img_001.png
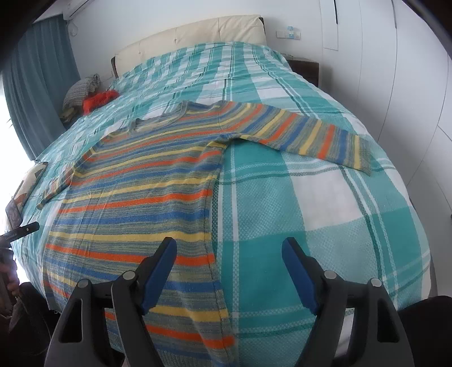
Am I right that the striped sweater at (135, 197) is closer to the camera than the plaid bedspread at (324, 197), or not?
nope
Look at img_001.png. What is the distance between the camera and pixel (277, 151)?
~24.5 centimetres
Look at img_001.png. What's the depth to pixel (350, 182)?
~18.5 centimetres
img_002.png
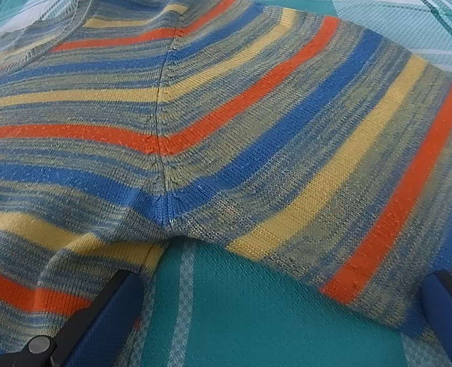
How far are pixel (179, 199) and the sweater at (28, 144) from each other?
~9.0 centimetres
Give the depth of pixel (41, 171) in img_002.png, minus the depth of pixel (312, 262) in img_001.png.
4.5 centimetres
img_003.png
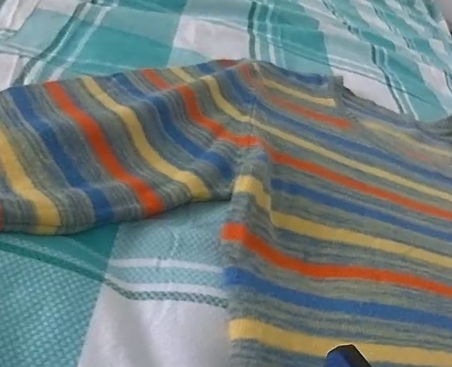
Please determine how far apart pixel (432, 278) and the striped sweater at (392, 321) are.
~6.2 centimetres
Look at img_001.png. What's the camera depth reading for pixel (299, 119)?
~28.9 centimetres
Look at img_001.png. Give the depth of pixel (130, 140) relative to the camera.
~36.7 centimetres
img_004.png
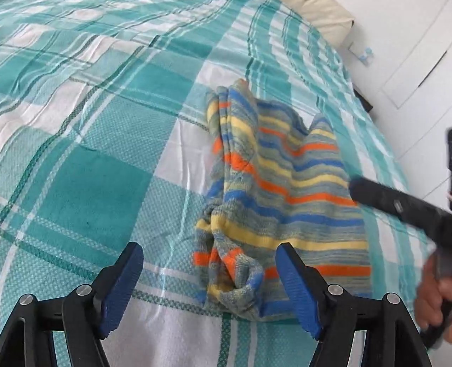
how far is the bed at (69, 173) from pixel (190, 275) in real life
~11.6 centimetres
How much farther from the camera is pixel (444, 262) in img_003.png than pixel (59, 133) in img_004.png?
12.4 centimetres
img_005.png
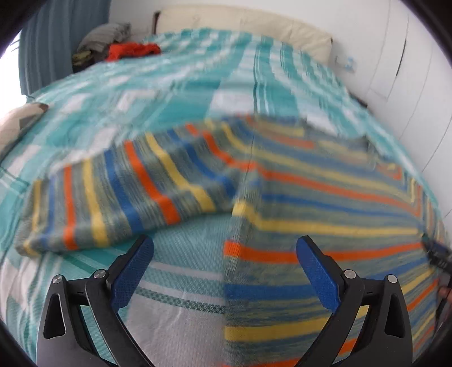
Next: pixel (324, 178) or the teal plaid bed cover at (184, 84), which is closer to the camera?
pixel (324, 178)
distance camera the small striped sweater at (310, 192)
~15.8 centimetres
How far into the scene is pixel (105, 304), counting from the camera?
~4.1 centimetres
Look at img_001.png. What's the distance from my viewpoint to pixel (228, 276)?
~14.8 centimetres
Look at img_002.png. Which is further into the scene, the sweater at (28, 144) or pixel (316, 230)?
the sweater at (28, 144)
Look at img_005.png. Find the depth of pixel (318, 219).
~13.6 centimetres
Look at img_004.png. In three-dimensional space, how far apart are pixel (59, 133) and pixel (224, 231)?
~15.9 centimetres
